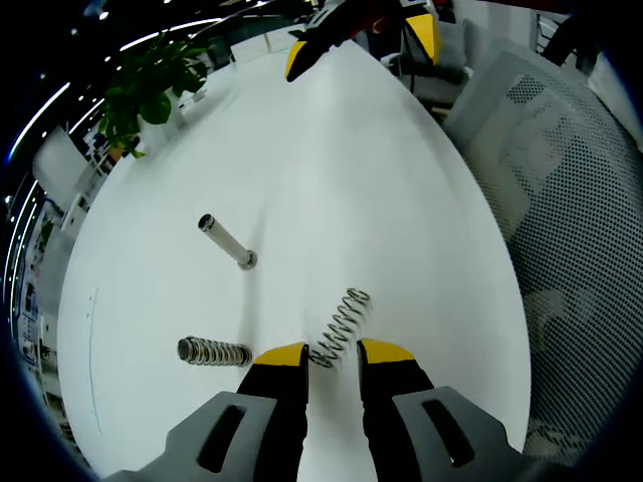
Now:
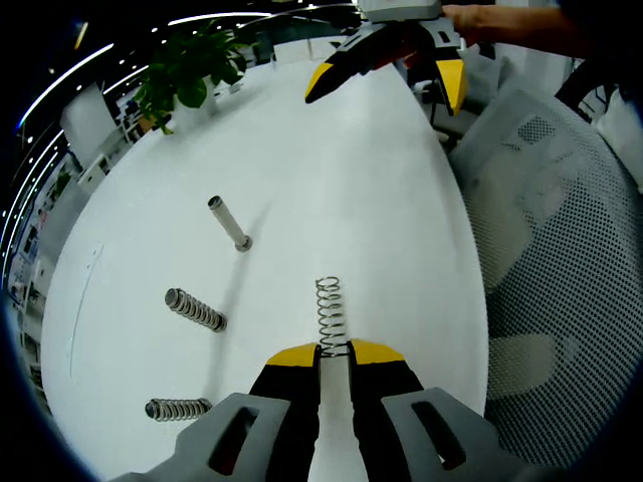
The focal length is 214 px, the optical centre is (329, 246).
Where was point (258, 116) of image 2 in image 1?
[229, 119]
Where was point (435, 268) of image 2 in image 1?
[457, 248]
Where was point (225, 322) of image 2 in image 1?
[250, 354]
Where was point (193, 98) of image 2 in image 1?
[158, 115]
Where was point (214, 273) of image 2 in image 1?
[222, 300]
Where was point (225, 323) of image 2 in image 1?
[250, 355]
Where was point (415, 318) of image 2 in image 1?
[448, 305]
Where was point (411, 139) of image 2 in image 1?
[397, 112]
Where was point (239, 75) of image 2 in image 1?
[201, 81]
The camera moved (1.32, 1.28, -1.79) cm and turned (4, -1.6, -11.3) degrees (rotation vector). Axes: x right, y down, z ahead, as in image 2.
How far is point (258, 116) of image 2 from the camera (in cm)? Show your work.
In image 1: (229, 119)
Lens distortion: too large to triangulate
Depth ≈ 37.7 cm
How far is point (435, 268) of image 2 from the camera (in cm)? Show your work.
In image 1: (457, 248)
Lens distortion: too large to triangulate
Depth ≈ 15.7 cm
